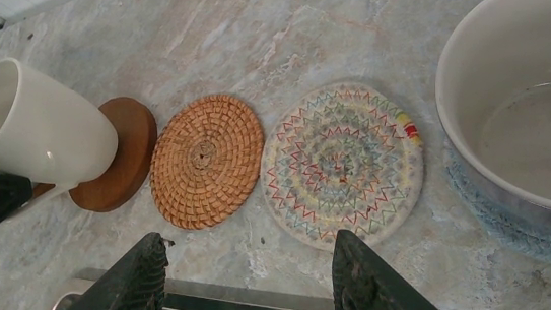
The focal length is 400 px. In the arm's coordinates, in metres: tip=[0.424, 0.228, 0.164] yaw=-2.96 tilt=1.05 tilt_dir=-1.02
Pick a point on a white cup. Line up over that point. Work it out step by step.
White cup: at (33, 129)
Going straight down, the gripper lands at: (401, 288)
Offset right in the picture: about -0.201 m
Offset up in the picture: about 0.100 m
Picture right, in the arm's axes = (cos(yaw), sin(yaw)) = (cos(-2.96), sin(-2.96)) = (-0.984, -0.181)
Picture up, in the arm's axes = (-sin(yaw), cos(yaw)) = (0.181, -0.984)
Move = offset right * picture right + offset up * picture up = -0.201 * (-0.984, -0.181) + 0.100 * (0.181, -0.984) = (0.216, -0.062) m
New position = tip + move = (0.424, 0.228) + (0.216, -0.062) = (0.640, 0.166) m
Distance to move = sqrt(0.216^2 + (-0.062)^2) = 0.225 m
Already lined up (within 0.02 m)? 0.225 >= 0.02, so no
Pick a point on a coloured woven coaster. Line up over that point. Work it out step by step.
Coloured woven coaster: at (343, 163)
Going straight down, the gripper lands at: (401, 288)
Offset right in the picture: about -0.020 m
Offset up in the picture: about 0.072 m
Picture right, in the arm's axes = (cos(yaw), sin(yaw)) = (cos(-2.96), sin(-2.96)) = (-0.984, -0.181)
Picture up, in the arm's axes = (-sin(yaw), cos(yaw)) = (0.181, -0.984)
Move = offset right * picture right + offset up * picture up = -0.020 * (-0.984, -0.181) + 0.072 * (0.181, -0.984) = (0.033, -0.067) m
New position = tip + move = (0.424, 0.228) + (0.033, -0.067) = (0.457, 0.161) m
Distance to move = sqrt(0.033^2 + (-0.067)^2) = 0.075 m
Already lined up (within 0.02 m)? 0.075 >= 0.02, so no
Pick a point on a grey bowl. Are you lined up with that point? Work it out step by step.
Grey bowl: at (510, 102)
Going straight down, the gripper lands at: (401, 288)
Offset right in the picture: about 0.073 m
Offset up in the picture: about 0.083 m
Picture right, in the arm's axes = (cos(yaw), sin(yaw)) = (cos(-2.96), sin(-2.96)) = (-0.984, -0.181)
Picture up, in the arm's axes = (-sin(yaw), cos(yaw)) = (0.181, -0.984)
Move = offset right * picture right + offset up * picture up = 0.073 * (-0.984, -0.181) + 0.083 * (0.181, -0.984) = (-0.057, -0.095) m
New position = tip + move = (0.424, 0.228) + (-0.057, -0.095) = (0.367, 0.133) m
Distance to move = sqrt((-0.057)^2 + (-0.095)^2) = 0.111 m
Lined up (within 0.02 m)? 0.111 >= 0.02, so no
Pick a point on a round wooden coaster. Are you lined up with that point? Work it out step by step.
Round wooden coaster: at (123, 152)
Going straight down, the gripper lands at: (401, 288)
Offset right in the picture: about -0.215 m
Offset up in the picture: about 0.117 m
Picture right, in the arm's axes = (cos(yaw), sin(yaw)) = (cos(-2.96), sin(-2.96)) = (-0.984, -0.181)
Picture up, in the arm's axes = (-sin(yaw), cos(yaw)) = (0.181, -0.984)
Move = offset right * picture right + offset up * picture up = -0.215 * (-0.984, -0.181) + 0.117 * (0.181, -0.984) = (0.233, -0.076) m
New position = tip + move = (0.424, 0.228) + (0.233, -0.076) = (0.657, 0.152) m
Distance to move = sqrt(0.233^2 + (-0.076)^2) = 0.245 m
Lined up (within 0.02 m)? 0.245 >= 0.02, so no
